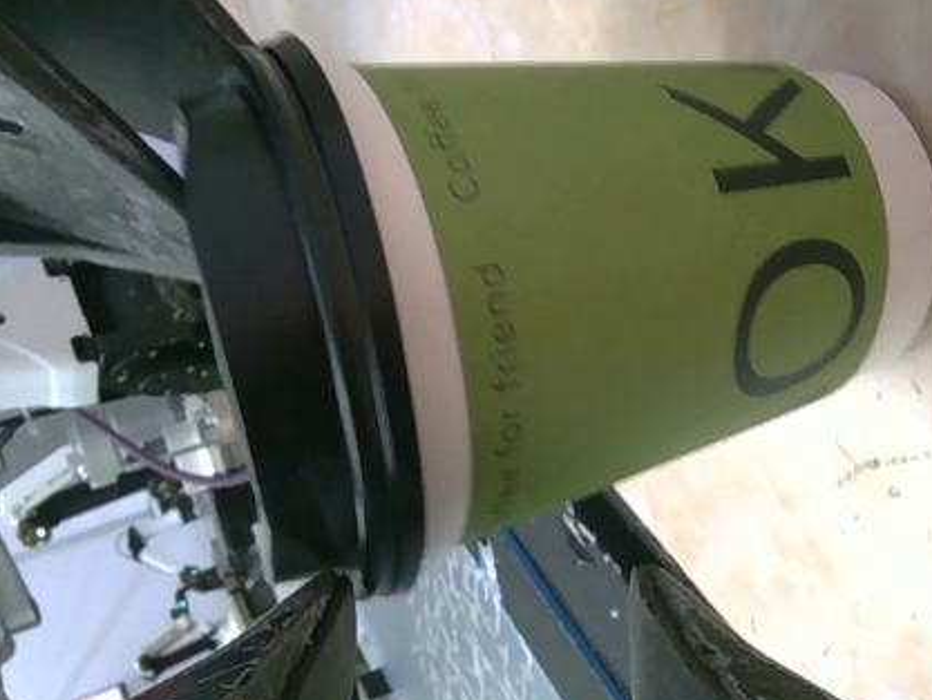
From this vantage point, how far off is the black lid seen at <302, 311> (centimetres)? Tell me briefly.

In camera coordinates, the black lid seen at <302, 311> has a depth of 12 centimeters.

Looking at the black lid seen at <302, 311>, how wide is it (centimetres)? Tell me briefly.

Measured across, the black lid seen at <302, 311> comes to 2 centimeters.

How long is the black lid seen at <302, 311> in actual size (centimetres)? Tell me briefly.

The longest measurement of the black lid seen at <302, 311> is around 8 centimeters.

